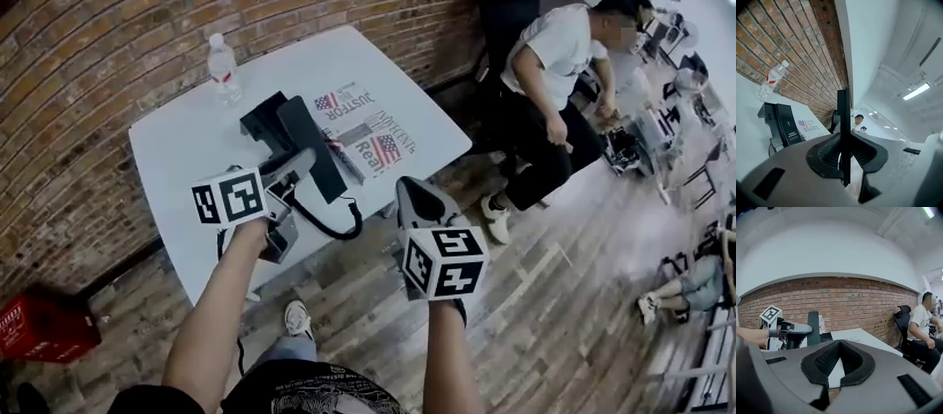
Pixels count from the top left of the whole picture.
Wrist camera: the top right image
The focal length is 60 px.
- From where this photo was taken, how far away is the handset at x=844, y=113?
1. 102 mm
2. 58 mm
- 1
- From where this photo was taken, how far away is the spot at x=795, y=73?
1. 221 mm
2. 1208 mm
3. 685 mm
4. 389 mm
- 4
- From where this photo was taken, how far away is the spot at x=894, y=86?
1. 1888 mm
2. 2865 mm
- 1
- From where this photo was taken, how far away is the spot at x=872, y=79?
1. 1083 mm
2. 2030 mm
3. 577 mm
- 2
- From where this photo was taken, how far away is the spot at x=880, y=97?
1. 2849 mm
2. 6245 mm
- 1
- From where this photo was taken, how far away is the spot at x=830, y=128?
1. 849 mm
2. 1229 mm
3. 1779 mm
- 2
